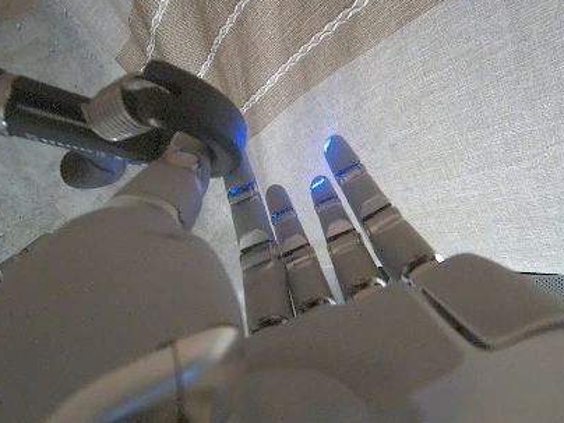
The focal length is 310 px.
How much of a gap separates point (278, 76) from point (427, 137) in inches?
10.75

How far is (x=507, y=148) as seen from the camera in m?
0.430

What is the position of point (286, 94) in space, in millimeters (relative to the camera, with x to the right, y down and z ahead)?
(12, -196, 584)

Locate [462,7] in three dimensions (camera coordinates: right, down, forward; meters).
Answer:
(0.211, -0.217, 0.356)

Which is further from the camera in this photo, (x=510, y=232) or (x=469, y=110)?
(x=510, y=232)

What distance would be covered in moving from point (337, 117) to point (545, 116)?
0.302 m

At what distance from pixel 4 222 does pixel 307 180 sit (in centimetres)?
61.1

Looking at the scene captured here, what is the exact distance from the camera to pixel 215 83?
0.661m

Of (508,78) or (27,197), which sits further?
(27,197)

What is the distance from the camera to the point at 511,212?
490mm

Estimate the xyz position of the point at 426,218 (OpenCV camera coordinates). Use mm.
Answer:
(290, 13, 601)

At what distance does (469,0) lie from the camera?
1.146 feet

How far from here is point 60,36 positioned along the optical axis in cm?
72.2

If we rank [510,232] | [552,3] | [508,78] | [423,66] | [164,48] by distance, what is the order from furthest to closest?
[164,48] → [510,232] → [423,66] → [508,78] → [552,3]

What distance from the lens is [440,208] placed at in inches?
22.31

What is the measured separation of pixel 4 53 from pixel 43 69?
0.190 ft

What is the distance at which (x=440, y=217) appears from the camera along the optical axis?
58.0cm

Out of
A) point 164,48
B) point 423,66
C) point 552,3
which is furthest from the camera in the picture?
point 164,48

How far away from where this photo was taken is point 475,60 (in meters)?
0.383

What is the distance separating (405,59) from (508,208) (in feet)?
0.937

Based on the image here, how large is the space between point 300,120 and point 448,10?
0.299 meters

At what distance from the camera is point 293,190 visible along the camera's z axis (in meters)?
0.774
